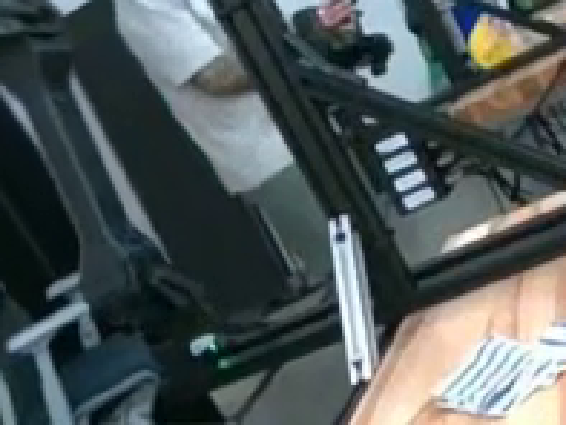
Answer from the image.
Between the point at (305, 99) and the point at (504, 366), the one that comes first in depth is the point at (504, 366).
Of the point at (38, 199) and the point at (481, 320), nearest the camera position is the point at (481, 320).
In this image, the depth of the point at (518, 30) is roughly 80 inches.
The distance between the lens and the point at (438, 245) is 35 inches.
From where the picture was taken, the point at (501, 257) is about 32 inches away.
Between the point at (481, 320) and the point at (501, 257), the distance is 4 inches.
Measured in 3D, the distance from the point at (38, 199) to the point at (438, 245) is 115 inches.
A string stretched from the point at (305, 99) to the point at (518, 30) would measure 53 inches.
